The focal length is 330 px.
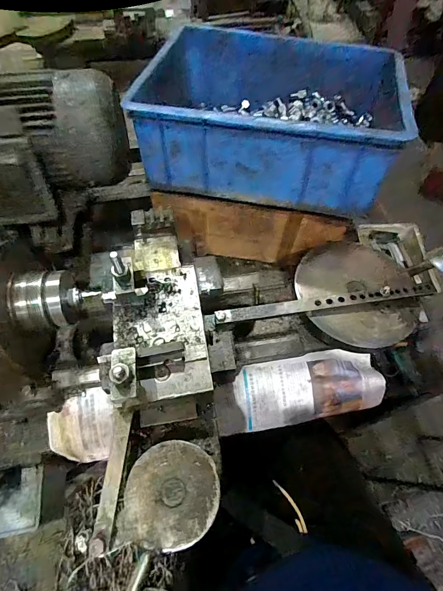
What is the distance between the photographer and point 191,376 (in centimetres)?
39.0

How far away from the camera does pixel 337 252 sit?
1.875 feet

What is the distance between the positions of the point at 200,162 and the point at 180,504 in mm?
463

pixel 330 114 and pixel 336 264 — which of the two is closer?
pixel 336 264

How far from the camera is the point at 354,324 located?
19.13 inches

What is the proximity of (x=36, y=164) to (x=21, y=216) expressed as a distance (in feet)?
0.29

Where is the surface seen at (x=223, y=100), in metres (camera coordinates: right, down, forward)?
(0.004, -0.401, 0.686)

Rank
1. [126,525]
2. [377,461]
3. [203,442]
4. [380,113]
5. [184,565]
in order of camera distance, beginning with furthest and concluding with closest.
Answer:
[377,461]
[380,113]
[184,565]
[203,442]
[126,525]

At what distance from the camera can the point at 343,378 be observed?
0.54m

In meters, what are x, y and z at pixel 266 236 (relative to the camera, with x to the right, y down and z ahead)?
(0.088, -0.114, 0.651)

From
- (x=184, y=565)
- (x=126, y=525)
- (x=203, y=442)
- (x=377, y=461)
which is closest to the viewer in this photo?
(x=126, y=525)

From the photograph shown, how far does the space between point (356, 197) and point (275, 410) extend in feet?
1.17

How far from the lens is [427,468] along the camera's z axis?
1.17 m

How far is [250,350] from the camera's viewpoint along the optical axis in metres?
0.48

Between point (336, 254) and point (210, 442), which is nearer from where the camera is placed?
point (210, 442)

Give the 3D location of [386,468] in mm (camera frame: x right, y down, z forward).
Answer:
(579, 607, 1172)

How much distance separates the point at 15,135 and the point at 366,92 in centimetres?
60.9

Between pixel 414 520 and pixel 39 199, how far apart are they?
4.543 ft

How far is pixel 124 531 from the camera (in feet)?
1.11

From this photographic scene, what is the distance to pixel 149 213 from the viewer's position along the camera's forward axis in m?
0.54

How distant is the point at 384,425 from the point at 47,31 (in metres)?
1.72

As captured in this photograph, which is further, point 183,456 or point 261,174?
point 261,174

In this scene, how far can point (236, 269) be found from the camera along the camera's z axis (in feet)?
2.30
